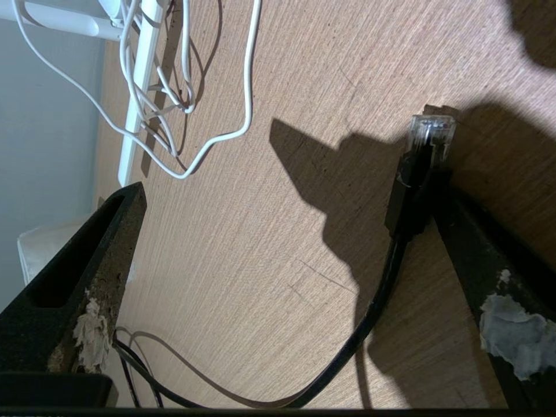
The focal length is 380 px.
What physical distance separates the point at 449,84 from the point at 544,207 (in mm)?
45

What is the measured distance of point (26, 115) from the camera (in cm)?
39.0

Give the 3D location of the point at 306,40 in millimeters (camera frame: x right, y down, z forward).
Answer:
(11, -69, 157)

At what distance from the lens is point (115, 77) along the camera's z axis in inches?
14.51

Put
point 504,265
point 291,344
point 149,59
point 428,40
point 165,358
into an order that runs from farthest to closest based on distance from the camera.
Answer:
1. point 165,358
2. point 149,59
3. point 291,344
4. point 428,40
5. point 504,265

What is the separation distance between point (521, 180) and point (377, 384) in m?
0.106

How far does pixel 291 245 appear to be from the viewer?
0.195 metres

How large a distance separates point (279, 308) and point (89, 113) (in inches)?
13.96

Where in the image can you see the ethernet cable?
[378,301]

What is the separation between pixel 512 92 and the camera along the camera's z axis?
10.5cm

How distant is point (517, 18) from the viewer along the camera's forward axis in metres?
0.101

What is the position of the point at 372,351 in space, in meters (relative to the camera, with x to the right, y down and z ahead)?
(0.041, 0.063, 0.166)

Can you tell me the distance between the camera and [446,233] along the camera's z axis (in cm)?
11.8

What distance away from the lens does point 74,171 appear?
0.479 metres

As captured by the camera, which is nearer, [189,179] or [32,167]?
[189,179]

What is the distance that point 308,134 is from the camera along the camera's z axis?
0.169 metres

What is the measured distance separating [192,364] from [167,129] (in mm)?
219

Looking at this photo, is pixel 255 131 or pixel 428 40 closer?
pixel 428 40
